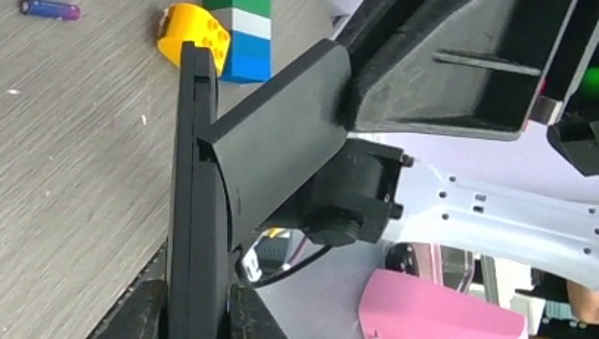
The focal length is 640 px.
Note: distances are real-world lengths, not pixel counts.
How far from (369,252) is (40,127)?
58.8 centimetres

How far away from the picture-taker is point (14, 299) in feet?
1.259

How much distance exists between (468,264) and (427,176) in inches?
26.74

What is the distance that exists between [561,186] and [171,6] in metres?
0.555

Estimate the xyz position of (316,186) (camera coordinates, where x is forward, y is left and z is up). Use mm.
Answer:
(557, -12, -15)

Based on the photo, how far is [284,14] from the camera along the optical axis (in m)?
0.691

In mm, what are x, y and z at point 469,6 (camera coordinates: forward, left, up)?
(198, -48, 47)

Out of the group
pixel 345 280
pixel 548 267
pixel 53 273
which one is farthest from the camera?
pixel 345 280

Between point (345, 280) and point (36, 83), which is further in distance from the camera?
point (345, 280)

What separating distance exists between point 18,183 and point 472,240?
356 mm

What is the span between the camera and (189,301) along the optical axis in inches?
4.43

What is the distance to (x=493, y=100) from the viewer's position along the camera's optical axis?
0.230 m

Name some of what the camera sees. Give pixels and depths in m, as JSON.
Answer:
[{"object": "black remote control", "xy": [194, 174], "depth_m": 0.140}]

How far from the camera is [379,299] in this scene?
874 millimetres

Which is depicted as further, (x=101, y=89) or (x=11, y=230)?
(x=101, y=89)

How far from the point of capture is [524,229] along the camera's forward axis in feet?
1.745

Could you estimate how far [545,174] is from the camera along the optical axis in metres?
0.841

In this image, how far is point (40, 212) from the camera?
40.3 centimetres
